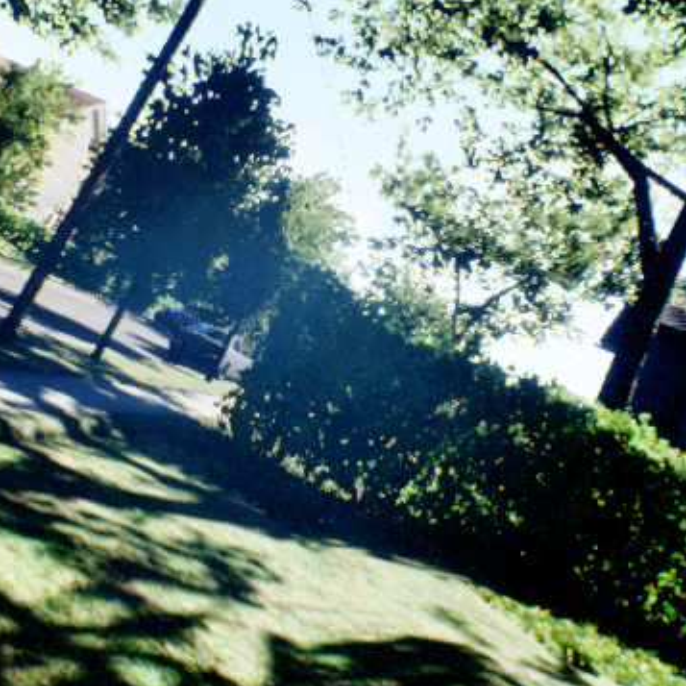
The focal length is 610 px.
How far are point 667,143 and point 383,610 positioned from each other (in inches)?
530

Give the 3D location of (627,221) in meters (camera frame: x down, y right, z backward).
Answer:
(-2.58, 5.79, -13.04)

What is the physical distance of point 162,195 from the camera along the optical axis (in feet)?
34.5

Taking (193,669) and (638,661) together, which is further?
(638,661)

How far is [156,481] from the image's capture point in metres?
6.33

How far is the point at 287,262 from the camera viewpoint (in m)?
16.8

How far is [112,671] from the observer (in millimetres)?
2867

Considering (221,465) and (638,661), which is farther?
(221,465)

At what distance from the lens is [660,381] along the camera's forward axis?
764 inches

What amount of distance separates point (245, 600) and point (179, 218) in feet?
24.3

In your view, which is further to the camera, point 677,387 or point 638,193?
point 677,387

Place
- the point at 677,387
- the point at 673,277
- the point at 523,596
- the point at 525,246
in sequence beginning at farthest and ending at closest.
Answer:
1. the point at 677,387
2. the point at 525,246
3. the point at 673,277
4. the point at 523,596

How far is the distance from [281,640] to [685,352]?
734 inches

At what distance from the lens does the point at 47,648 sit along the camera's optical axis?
279 centimetres

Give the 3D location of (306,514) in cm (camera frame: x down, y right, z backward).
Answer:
(210, -51, -806)

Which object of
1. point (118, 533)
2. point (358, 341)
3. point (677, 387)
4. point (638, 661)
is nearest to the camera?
point (118, 533)

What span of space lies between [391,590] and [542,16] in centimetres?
1061

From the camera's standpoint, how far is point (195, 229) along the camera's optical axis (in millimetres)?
10180

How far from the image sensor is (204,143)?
10.3 meters

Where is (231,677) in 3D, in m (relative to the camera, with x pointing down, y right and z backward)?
(1.69, -0.59, -3.34)

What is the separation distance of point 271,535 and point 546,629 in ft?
8.88

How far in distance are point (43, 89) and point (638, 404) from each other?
72.8 ft

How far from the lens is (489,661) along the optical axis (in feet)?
15.3
